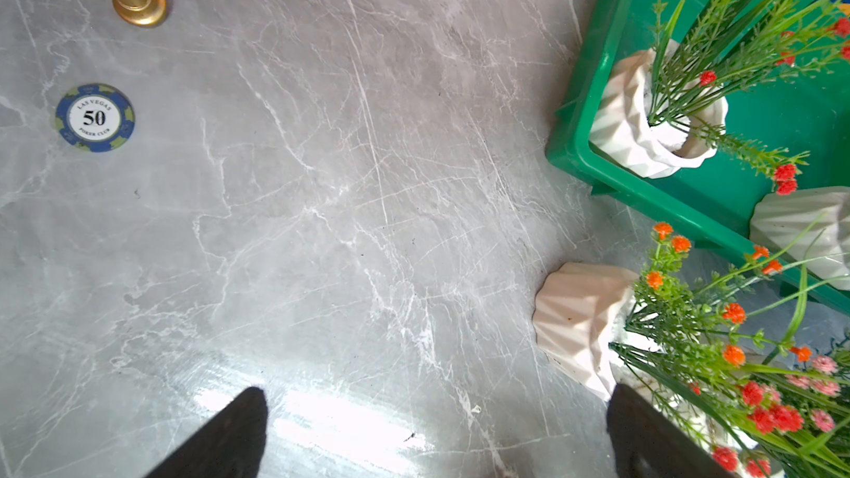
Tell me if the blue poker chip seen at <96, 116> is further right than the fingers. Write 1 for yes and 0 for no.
0
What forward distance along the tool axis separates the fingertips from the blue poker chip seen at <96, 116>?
15.9 cm.
